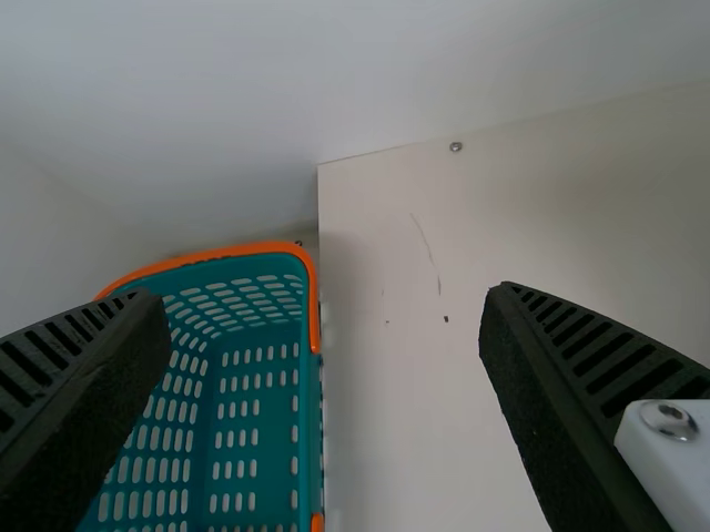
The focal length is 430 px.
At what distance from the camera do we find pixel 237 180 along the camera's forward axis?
579 millimetres

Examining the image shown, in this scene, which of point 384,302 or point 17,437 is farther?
point 384,302

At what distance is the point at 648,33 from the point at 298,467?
507mm

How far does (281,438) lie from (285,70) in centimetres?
44.9

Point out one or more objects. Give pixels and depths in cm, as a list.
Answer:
- teal basket (313,316): 40.1 cm

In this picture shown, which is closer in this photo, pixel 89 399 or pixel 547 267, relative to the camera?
pixel 89 399

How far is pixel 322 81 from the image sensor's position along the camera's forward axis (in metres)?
0.45

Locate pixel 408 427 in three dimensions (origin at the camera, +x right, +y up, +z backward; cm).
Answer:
(5.0, -15.6, -40.0)

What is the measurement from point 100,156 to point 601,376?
59.4 centimetres

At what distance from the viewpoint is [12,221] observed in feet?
1.61

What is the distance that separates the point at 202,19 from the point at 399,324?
0.34 m

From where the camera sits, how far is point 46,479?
0.07 m

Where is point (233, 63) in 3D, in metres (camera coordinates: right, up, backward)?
(-0.120, 0.194, -0.426)

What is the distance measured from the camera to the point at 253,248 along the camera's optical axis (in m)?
0.49

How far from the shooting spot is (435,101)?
1.559 feet

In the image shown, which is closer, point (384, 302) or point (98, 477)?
point (98, 477)

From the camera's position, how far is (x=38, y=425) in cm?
7.0

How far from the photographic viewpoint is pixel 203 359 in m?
0.62
